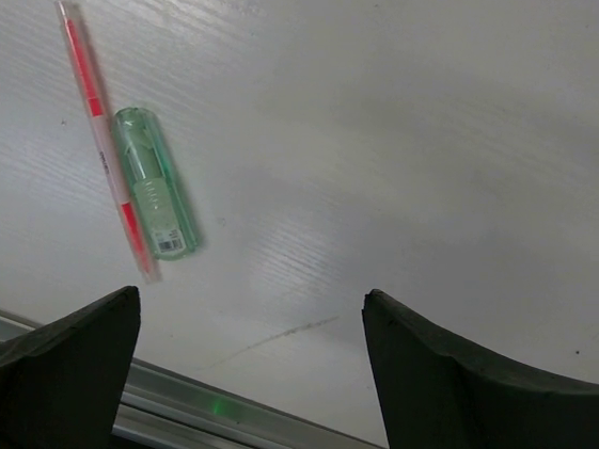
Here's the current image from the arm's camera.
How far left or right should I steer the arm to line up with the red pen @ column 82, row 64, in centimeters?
8.7 to the left
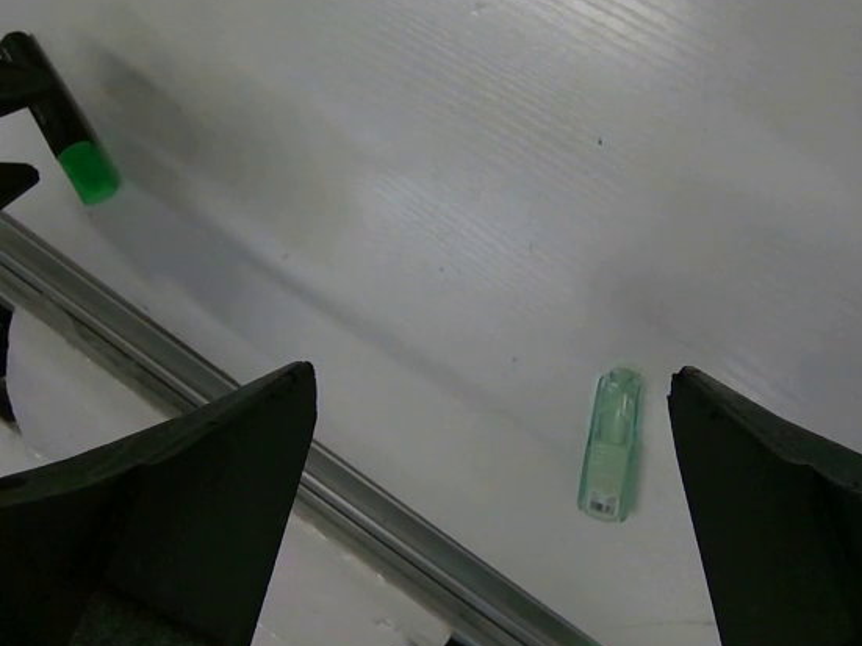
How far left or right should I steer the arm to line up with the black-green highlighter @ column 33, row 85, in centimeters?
28.0 to the left
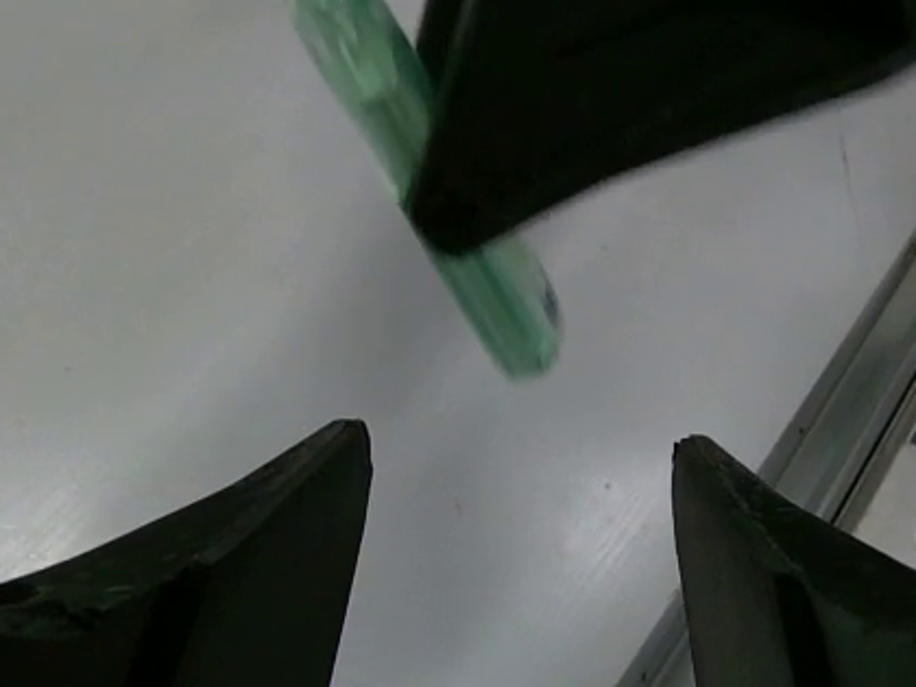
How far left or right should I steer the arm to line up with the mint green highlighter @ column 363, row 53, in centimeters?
2.4 to the left
